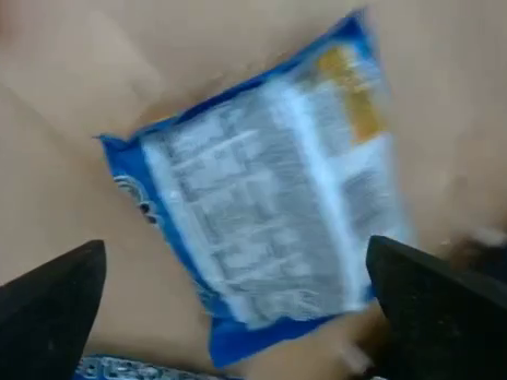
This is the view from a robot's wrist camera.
If the blue packet near [107, 375] slid straight away from the gripper, which way would it move across this image, right or left? Answer: Left
Would an arrow drawn from the gripper pointing away from the blue packet near [107, 375] aim to the right or left? Answer: Right
